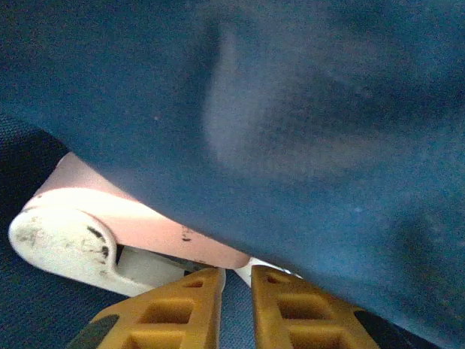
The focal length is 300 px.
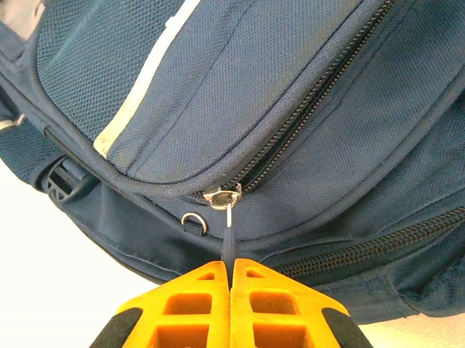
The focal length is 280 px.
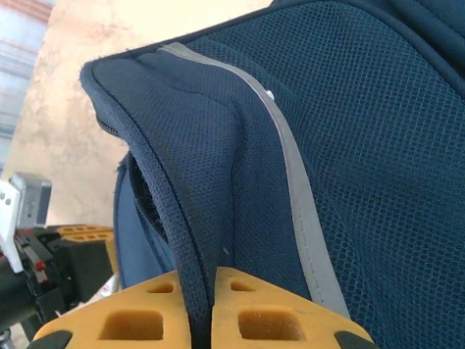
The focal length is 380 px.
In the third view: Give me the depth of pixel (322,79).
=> Approximately 16.1 cm.
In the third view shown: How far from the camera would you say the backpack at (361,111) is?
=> Approximately 15.5 cm.
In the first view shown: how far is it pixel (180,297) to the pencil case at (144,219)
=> Approximately 3.1 cm.
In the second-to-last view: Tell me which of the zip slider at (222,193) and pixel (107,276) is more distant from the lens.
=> Pixel (107,276).
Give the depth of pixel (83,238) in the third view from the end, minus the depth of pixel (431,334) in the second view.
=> -4.4 cm.
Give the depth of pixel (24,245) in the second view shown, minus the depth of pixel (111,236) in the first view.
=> 15.1 cm.
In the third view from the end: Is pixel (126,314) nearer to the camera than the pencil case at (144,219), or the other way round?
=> Pixel (126,314).
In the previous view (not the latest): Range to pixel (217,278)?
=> Approximately 8.0 cm.
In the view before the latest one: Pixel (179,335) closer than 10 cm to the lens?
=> Yes.
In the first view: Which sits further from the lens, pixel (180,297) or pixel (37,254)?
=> Pixel (37,254).
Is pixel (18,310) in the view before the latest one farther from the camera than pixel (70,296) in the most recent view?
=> No.
